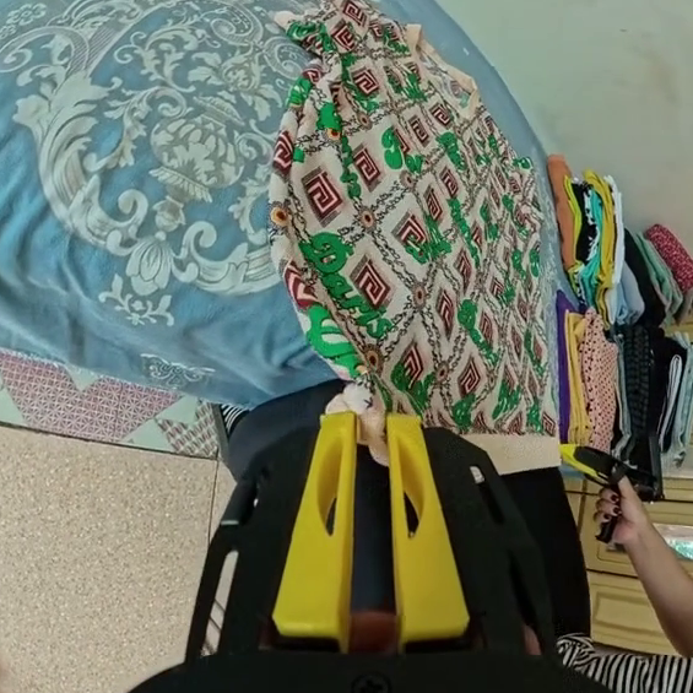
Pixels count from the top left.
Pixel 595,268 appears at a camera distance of 0.771 m.
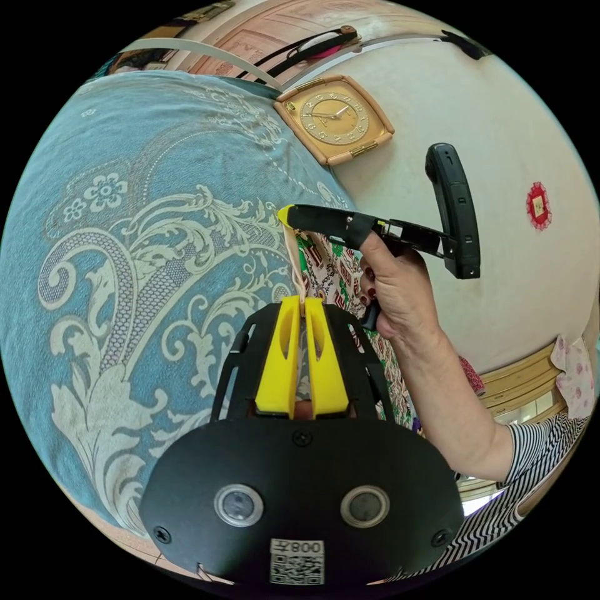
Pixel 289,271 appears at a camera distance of 0.208 m.
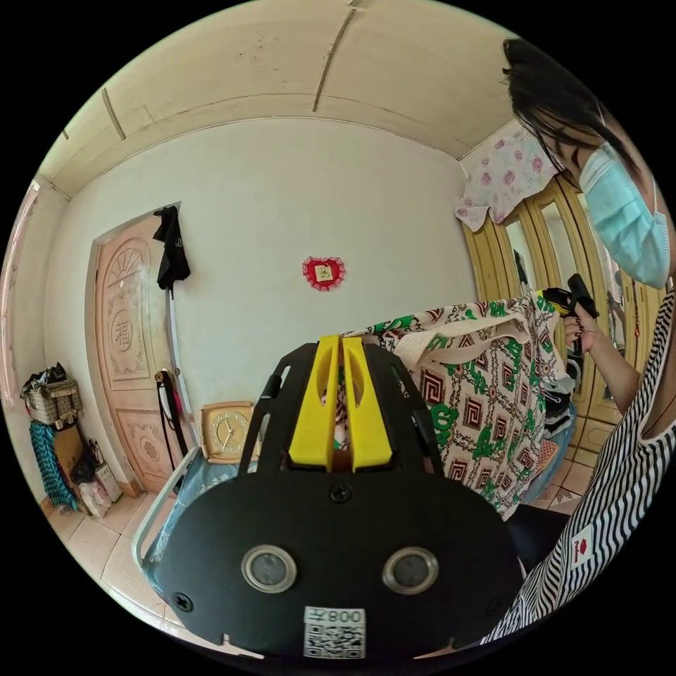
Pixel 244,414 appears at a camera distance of 1.112 m.
